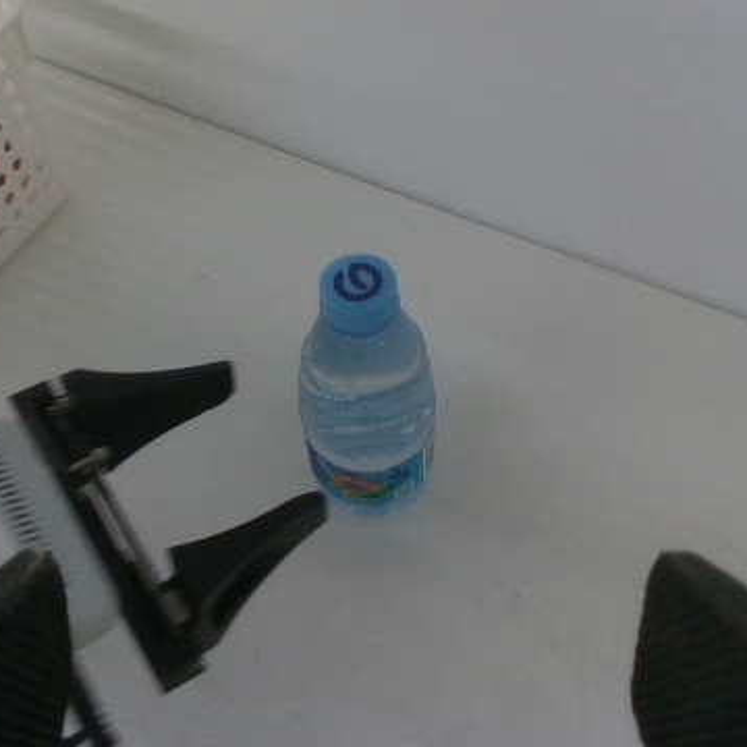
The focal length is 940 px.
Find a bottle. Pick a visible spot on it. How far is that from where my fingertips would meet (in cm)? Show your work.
Where the fingertips would meet: pixel (352, 621), depth ≈ 11.9 cm
Bottle: pixel (366, 395), depth ≈ 40.1 cm
Forward = object depth - fingertip depth = 40.1 - 11.9 = 28.2 cm
Right of the fingertips ≈ 2.1 cm
Down from the fingertips ≈ -2.1 cm
Total distance = √(forward² + right² + down²) = √(28.2² + 2.1² + (-2.1)²) = 28.4 cm
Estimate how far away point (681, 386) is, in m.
0.524
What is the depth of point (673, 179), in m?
0.499
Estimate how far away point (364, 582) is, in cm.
48.0
